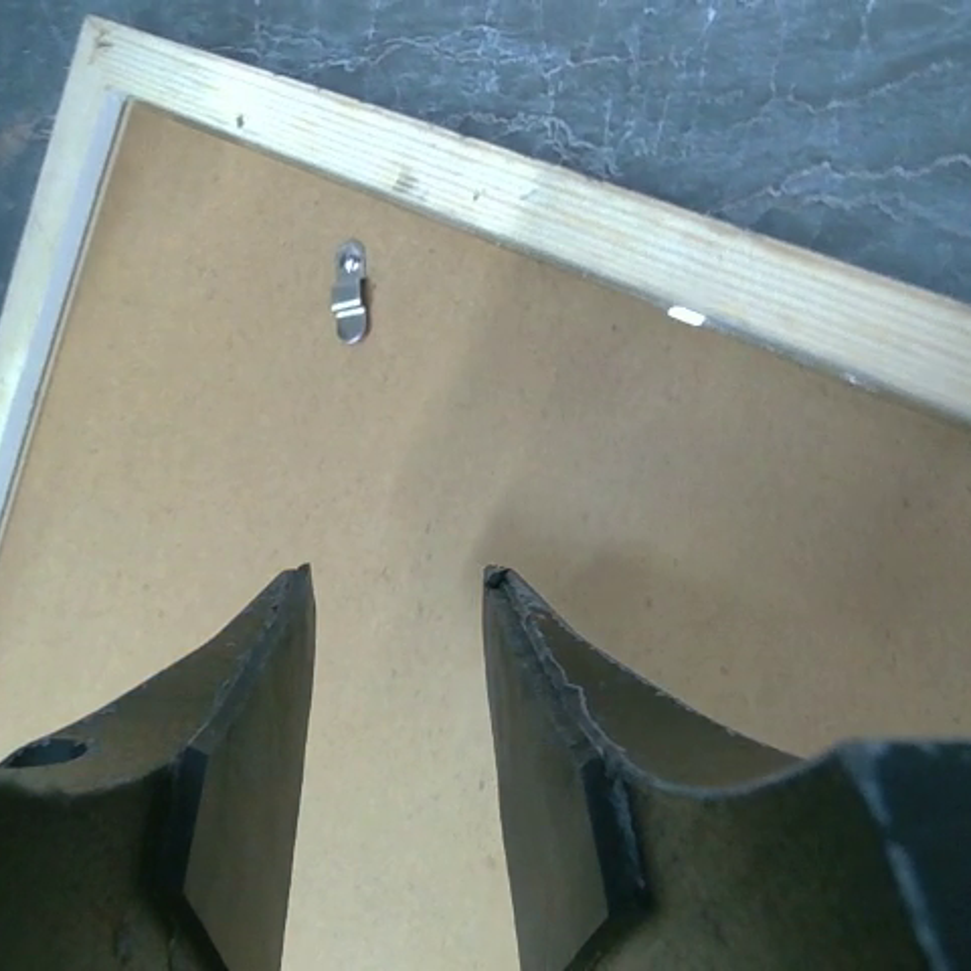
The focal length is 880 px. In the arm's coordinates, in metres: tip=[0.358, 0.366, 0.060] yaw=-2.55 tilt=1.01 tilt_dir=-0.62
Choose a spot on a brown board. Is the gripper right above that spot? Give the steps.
Brown board: pixel (860, 577)
Spot straight below the gripper: (490, 572)
Error right in the picture ≈ 0.069 m
Error up in the picture ≈ 0.001 m
Picture right, in the arm's axes = (cos(yaw), sin(yaw)) = (cos(-2.55), sin(-2.55)) = (-0.830, -0.558)
Picture up, in the arm's axes = (-sin(yaw), cos(yaw)) = (0.558, -0.830)
Move = error right × picture right + error up × picture up = 0.069 × (-0.830, -0.558) + 0.001 × (0.558, -0.830) = (-0.057, -0.039) m
Goal = tip + move = (0.358, 0.366) + (-0.057, -0.039) = (0.301, 0.327) m
Distance to move = √((-0.057)² + (-0.039)²) = 0.069 m
Lined up (within 0.02 m)? 0.069 ≥ 0.02, so no
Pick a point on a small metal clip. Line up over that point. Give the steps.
Small metal clip: pixel (355, 261)
Spot straight below the gripper: (490, 572)
Error right in the picture ≈ -0.030 m
Error up in the picture ≈ 0.068 m
Picture right, in the arm's axes = (cos(yaw), sin(yaw)) = (cos(-2.55), sin(-2.55)) = (-0.830, -0.558)
Picture up, in the arm's axes = (-sin(yaw), cos(yaw)) = (0.558, -0.830)
Move = error right × picture right + error up × picture up = -0.030 × (-0.830, -0.558) + 0.068 × (0.558, -0.830) = (0.063, -0.040) m
Goal = tip + move = (0.358, 0.366) + (0.063, -0.040) = (0.421, 0.326) m
Distance to move = √(0.063² + (-0.040)²) = 0.075 m
Lined up to begin with (within 0.02 m)? 0.075 ≥ 0.02, so no
